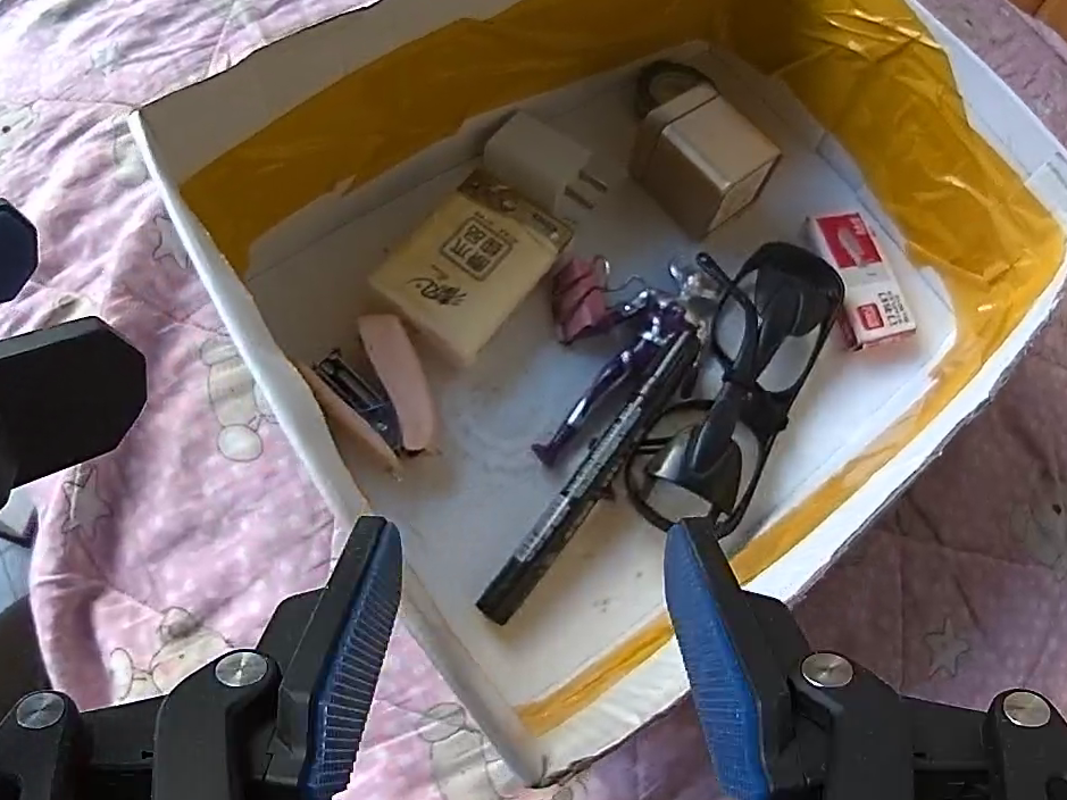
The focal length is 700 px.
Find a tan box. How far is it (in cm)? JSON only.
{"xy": [706, 158], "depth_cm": 29.1}
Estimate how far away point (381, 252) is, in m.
0.312
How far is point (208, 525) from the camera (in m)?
0.256
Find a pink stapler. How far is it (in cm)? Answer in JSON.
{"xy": [386, 396], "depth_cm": 26.6}
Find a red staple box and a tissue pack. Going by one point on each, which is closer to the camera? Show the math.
Red staple box: pixel (863, 281), depth ≈ 31.1 cm
Tissue pack: pixel (466, 272), depth ≈ 28.2 cm
Comparison: 28.2 < 31.1
Closer to the camera: tissue pack
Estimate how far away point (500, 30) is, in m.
0.275
